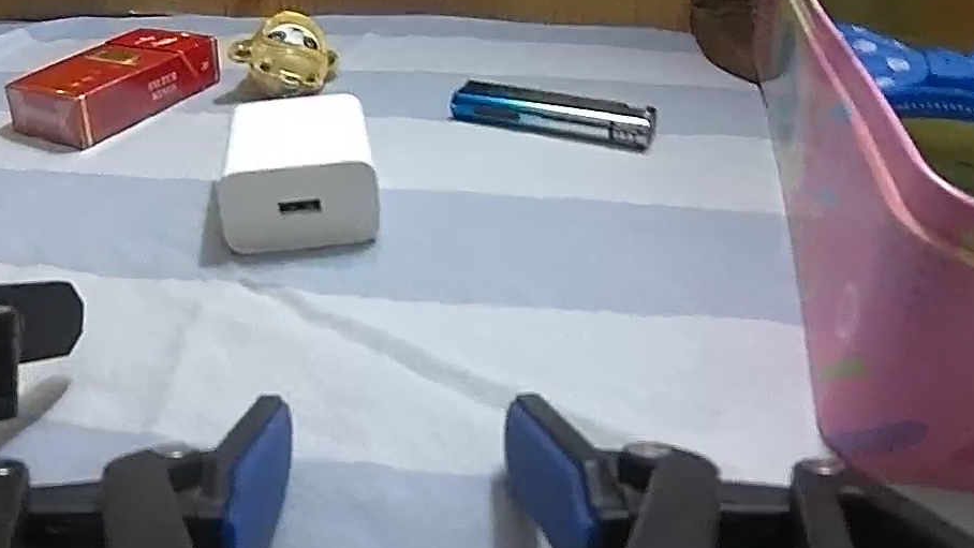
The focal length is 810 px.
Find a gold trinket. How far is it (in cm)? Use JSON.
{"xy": [284, 49], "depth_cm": 33.7}
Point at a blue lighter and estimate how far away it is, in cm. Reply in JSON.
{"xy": [552, 114], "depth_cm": 30.6}
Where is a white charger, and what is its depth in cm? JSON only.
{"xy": [300, 173], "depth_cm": 23.1}
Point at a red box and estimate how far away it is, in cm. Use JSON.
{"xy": [113, 87], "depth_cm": 31.7}
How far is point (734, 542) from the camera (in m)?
0.09
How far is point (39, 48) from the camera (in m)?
0.45
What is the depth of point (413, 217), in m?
0.26
